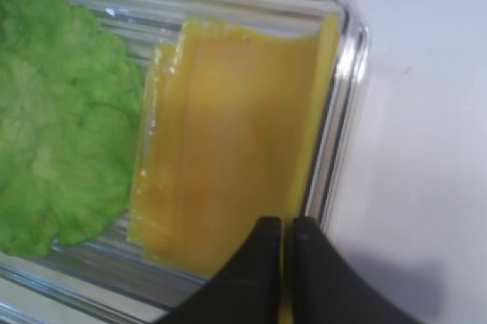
Input: What is the two-direction offset between the gripper axis and the lettuce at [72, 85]?
Output: Left: 3.7 inches; up: 1.1 inches
